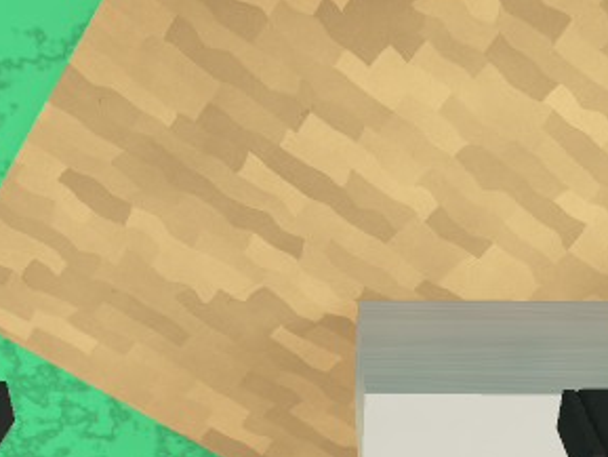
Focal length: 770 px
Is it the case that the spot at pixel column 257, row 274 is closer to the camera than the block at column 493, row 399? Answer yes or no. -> No.
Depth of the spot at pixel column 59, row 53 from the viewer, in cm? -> 26 cm.
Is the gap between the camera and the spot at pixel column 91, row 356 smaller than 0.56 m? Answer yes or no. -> Yes.
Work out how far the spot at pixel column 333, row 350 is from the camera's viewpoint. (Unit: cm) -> 30 cm.
